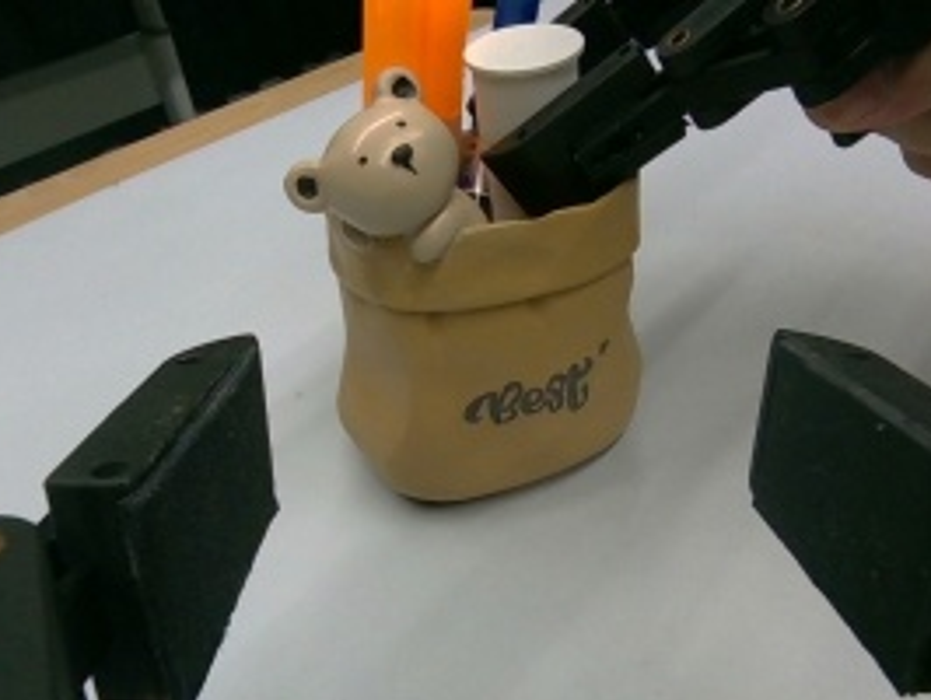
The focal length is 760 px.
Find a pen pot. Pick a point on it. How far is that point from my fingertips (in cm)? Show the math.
Where the fingertips would meet: at (529, 433), depth ≈ 11.2 cm
Pen pot: at (491, 376), depth ≈ 17.8 cm
Ahead = object depth - fingertip depth = 17.8 - 11.2 = 6.6 cm
Right of the fingertips ≈ -0.3 cm
Down from the fingertips ≈ -1.2 cm
Distance = √(ahead² + right² + down²) = √(6.6² + (-0.3)² + (-1.2)²) = 6.7 cm
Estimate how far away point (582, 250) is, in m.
0.167
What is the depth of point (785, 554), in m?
0.185
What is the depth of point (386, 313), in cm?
17.2
